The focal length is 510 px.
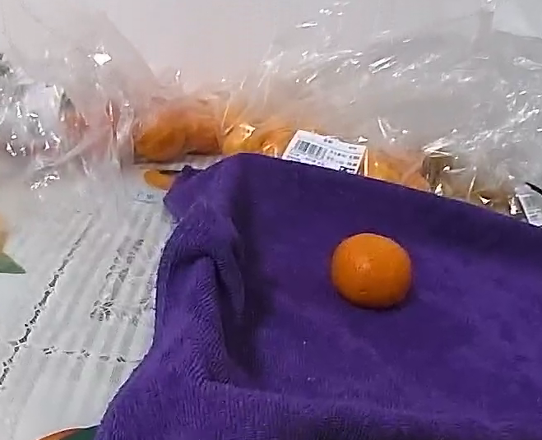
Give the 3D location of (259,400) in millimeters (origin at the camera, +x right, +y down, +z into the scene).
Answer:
(-4, 49, 131)

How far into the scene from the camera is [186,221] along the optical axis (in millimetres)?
198

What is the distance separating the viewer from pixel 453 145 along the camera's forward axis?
414 millimetres

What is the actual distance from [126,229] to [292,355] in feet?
0.43

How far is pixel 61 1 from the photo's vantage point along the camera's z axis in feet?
1.39

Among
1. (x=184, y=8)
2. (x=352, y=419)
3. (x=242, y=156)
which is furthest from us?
(x=184, y=8)

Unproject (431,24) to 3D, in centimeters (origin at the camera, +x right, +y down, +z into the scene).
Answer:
(13.2, -18.4, 41.7)

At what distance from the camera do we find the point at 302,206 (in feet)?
1.01

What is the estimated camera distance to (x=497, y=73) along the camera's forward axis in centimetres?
41.4

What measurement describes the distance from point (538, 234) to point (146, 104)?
29.3 cm

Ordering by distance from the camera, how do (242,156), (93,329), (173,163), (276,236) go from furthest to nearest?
(173,163) → (242,156) → (276,236) → (93,329)

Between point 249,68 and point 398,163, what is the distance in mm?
153

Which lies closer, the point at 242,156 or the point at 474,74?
the point at 242,156

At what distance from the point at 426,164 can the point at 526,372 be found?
0.22m

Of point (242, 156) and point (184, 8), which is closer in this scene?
point (242, 156)

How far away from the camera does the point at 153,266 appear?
253mm

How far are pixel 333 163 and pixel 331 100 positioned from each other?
0.07 metres

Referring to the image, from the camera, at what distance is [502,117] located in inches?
15.99

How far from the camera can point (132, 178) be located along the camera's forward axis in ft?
1.13

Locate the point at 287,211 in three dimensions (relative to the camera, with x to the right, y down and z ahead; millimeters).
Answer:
(10, -5, 303)

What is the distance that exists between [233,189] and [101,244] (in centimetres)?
7.6

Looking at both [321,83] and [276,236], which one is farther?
[321,83]

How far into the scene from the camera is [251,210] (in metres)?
0.29
